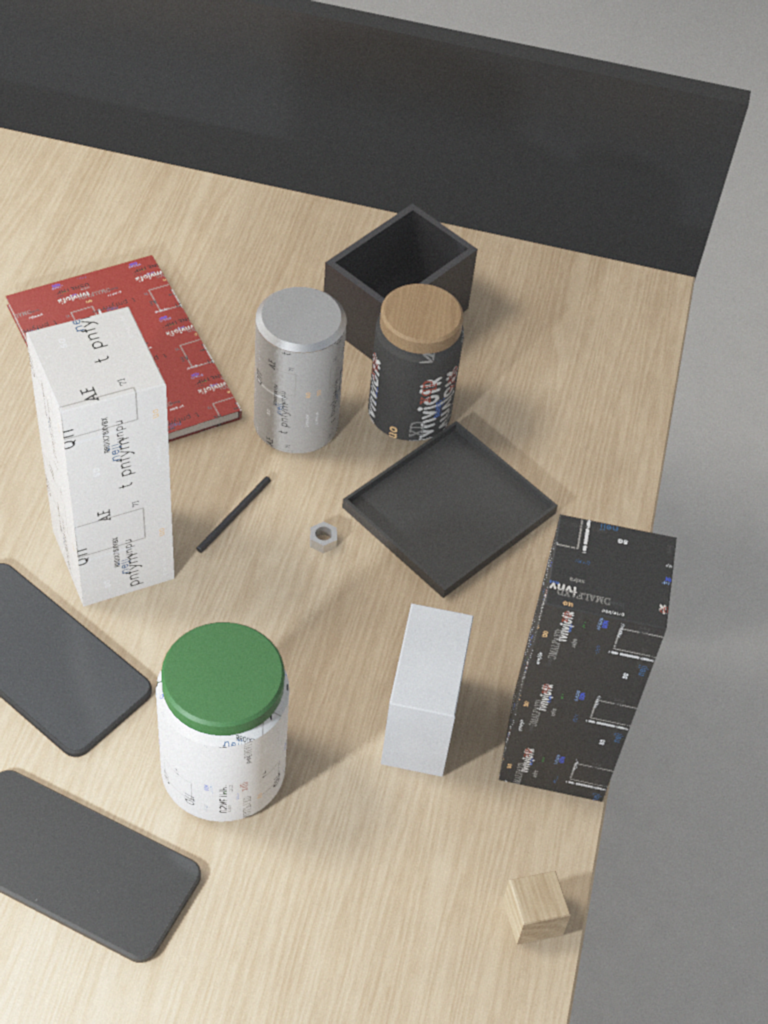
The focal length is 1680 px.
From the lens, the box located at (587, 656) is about 99.8 centimeters away.
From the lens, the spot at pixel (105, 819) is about 108.4 centimeters away.
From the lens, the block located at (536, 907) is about 104.4 centimeters away.
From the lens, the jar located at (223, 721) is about 100.2 centimeters away.
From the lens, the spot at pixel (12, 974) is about 102.5 centimeters away.
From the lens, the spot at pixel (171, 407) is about 129.7 centimeters away.
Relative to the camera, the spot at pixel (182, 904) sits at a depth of 105.3 centimeters.
